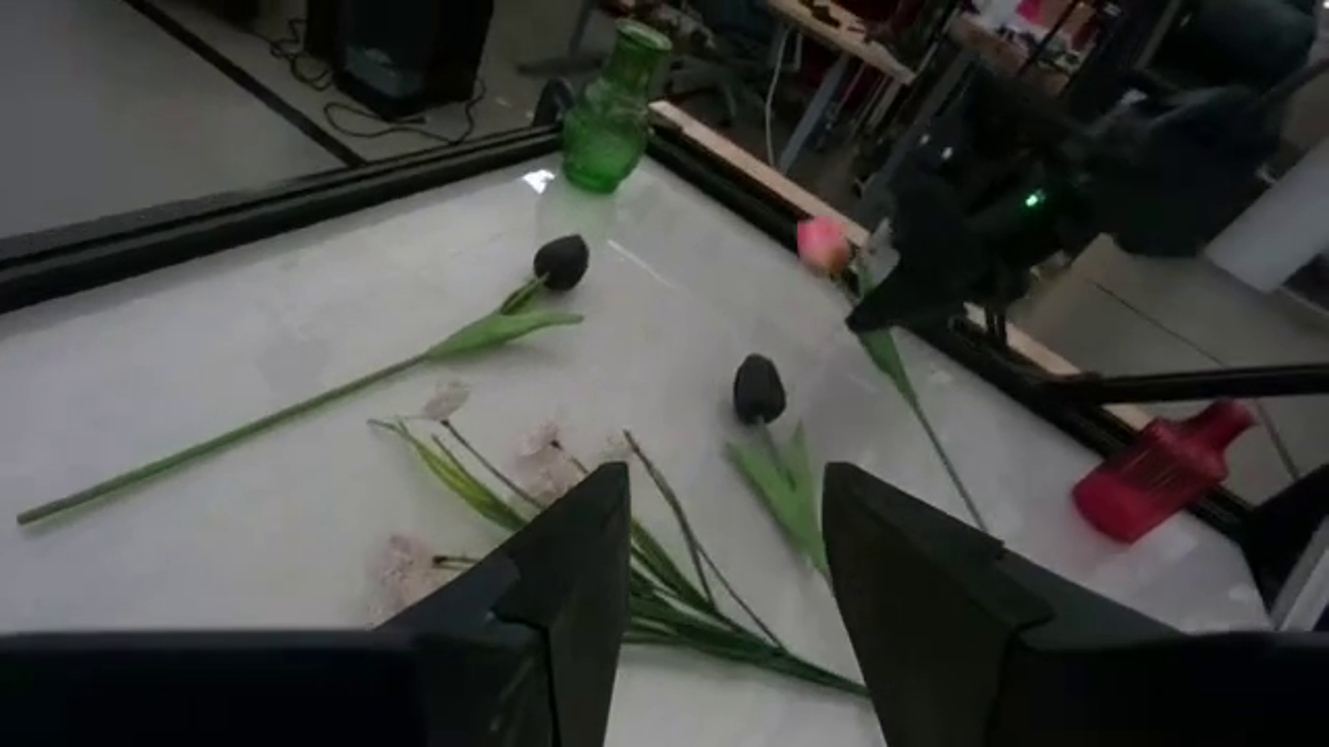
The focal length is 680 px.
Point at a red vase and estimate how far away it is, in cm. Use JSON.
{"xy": [1143, 486], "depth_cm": 50.8}
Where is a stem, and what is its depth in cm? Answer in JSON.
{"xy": [252, 428], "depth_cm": 30.6}
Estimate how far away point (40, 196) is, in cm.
142.4
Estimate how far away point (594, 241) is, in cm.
54.5
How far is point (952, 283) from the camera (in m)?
0.421
